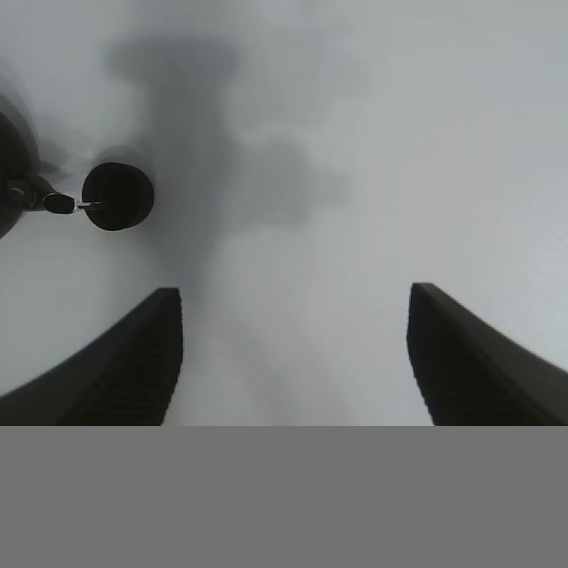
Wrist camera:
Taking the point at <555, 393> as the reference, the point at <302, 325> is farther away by 0.263 meters.
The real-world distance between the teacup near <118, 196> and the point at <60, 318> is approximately 0.121 meters.
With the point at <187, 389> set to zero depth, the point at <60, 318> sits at 0.282 meters.
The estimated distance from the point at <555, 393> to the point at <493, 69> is 0.281 meters.
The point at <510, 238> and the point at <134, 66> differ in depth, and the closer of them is the point at <510, 238>.
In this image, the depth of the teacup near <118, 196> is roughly 0.343 meters.
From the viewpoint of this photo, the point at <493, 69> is 0.303 meters away.
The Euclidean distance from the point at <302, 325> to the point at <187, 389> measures 0.249 meters.
